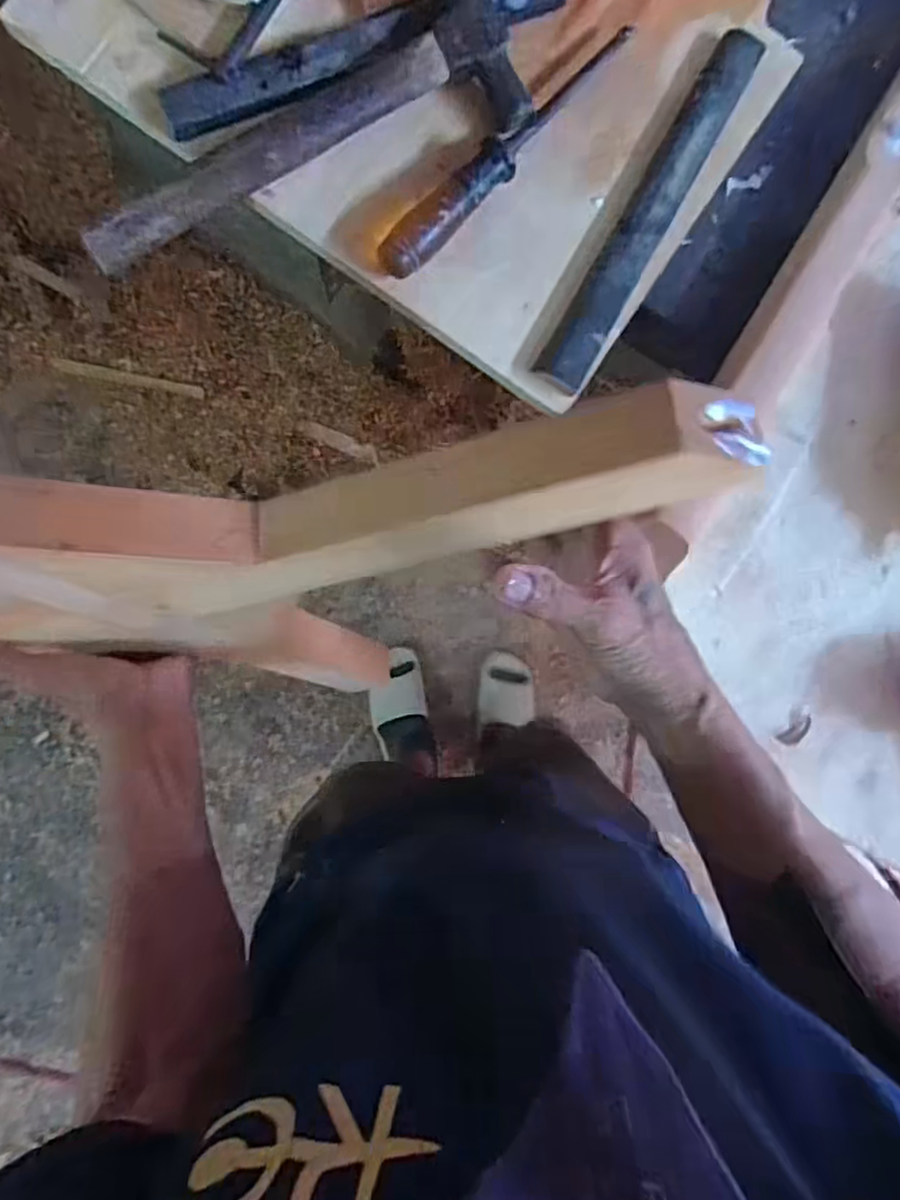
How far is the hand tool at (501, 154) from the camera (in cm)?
48.3
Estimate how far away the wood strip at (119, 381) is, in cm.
129.4
